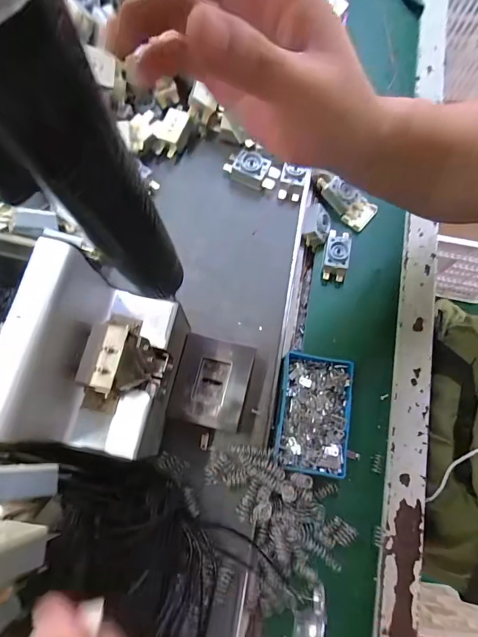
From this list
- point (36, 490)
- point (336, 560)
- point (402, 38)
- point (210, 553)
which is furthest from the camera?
point (402, 38)

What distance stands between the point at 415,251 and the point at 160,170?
309mm

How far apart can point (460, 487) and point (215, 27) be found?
404 millimetres

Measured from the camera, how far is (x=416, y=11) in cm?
56.3

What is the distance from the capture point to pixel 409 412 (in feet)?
1.19

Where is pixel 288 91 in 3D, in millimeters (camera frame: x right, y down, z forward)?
(21, -95, 163)

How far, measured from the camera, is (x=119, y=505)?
0.901ft

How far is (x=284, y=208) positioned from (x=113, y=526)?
0.35 m

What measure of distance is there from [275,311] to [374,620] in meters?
0.31

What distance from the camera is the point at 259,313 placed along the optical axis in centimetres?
36.7

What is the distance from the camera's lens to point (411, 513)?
0.33 meters

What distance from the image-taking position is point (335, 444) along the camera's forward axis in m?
0.34

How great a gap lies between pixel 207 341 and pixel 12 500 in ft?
0.64

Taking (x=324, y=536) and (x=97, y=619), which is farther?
(x=324, y=536)

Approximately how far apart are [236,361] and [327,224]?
0.20 meters

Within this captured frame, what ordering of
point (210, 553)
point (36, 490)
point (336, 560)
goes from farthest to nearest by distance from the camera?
1. point (336, 560)
2. point (210, 553)
3. point (36, 490)

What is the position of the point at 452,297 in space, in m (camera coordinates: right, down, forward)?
(0.705, -0.057, 1.191)

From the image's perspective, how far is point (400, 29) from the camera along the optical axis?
53.7 cm

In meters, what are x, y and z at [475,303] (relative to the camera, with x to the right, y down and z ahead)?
(0.773, -0.035, 1.178)

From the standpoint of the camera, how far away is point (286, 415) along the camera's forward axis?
345 mm

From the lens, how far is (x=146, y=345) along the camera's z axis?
0.26 m

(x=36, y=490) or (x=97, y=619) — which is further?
(x=36, y=490)
